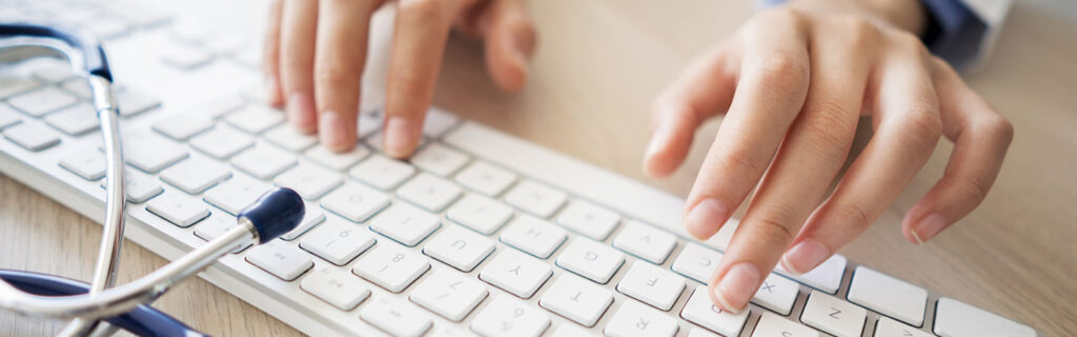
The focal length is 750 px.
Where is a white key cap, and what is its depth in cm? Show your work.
Position in the image: (449, 294)
Opposite edges: (411, 292), (485, 296)
Span in pixels = √((485 - 411)² + (296 - 292)²) = 74 px
Real span ≈ 1.6 cm
Distance = focal length · real span / span in pixels = 750 · 1.6 / 74 = 16.2 cm
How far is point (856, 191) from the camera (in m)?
0.189
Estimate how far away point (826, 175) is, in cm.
19.1
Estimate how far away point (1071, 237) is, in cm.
21.2
